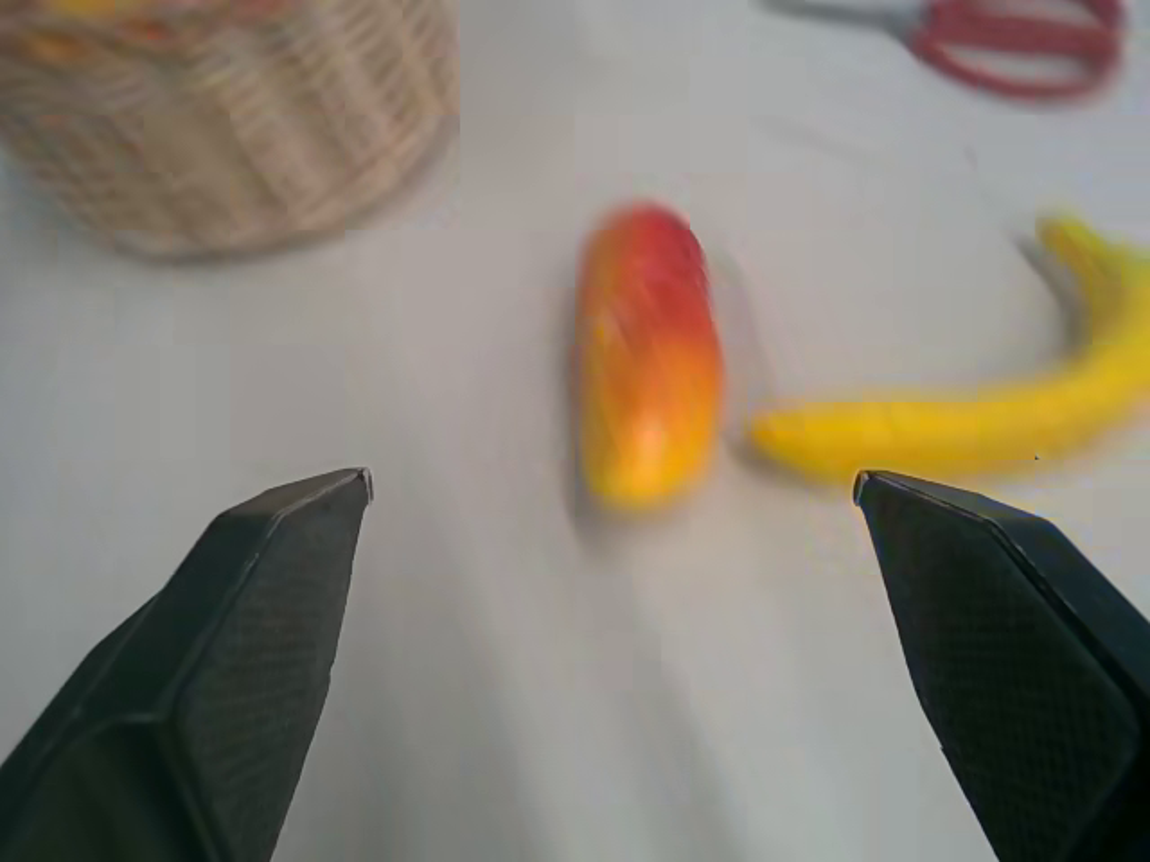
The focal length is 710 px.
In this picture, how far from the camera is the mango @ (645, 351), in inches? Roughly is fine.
about 8 inches
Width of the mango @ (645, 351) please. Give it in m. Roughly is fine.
about 0.05 meters
